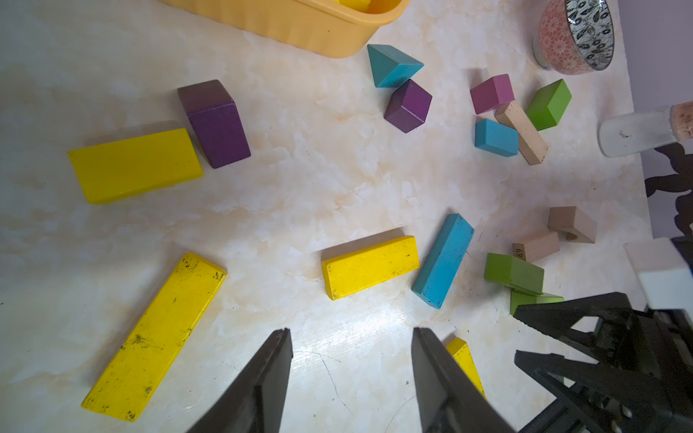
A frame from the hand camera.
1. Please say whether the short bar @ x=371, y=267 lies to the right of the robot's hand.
yes
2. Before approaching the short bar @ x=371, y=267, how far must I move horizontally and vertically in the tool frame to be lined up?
right 1.9 cm; down 5.0 cm
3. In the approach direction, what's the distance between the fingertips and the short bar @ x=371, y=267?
10.3 cm
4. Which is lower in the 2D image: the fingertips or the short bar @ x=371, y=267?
the fingertips
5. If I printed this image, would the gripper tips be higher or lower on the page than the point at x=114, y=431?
higher
